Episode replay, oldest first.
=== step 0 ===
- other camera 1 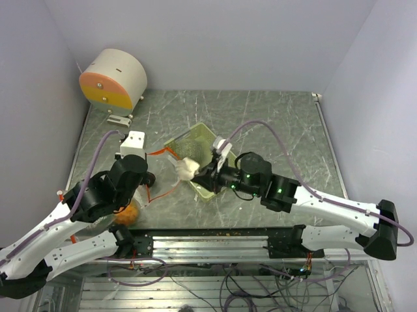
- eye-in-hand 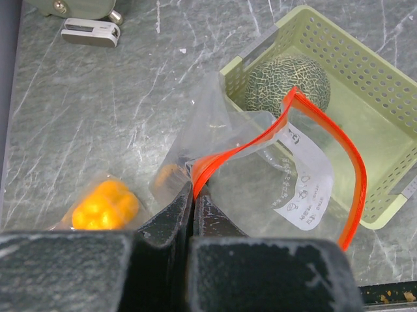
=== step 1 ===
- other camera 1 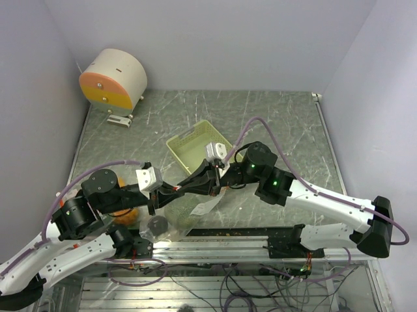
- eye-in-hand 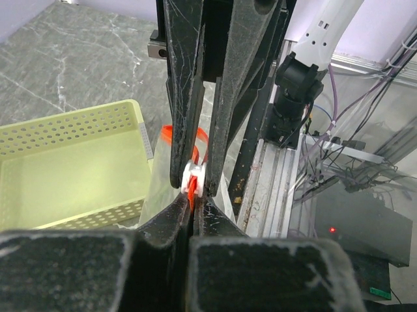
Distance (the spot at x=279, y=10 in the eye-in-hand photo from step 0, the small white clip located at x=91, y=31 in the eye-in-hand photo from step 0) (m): 0.361
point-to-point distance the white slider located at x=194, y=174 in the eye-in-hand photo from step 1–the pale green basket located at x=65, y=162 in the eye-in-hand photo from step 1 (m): 0.470
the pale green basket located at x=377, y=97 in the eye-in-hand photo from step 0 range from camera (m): 0.411
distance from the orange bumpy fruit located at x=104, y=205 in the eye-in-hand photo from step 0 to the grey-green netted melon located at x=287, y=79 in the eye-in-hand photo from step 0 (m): 0.281
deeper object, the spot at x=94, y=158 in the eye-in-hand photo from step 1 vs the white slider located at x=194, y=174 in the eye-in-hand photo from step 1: spot at x=94, y=158 in the eye-in-hand photo from step 1
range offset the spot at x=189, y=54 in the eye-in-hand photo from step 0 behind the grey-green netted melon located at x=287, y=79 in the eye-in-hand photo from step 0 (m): 0.154
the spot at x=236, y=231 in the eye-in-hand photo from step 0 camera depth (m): 0.084
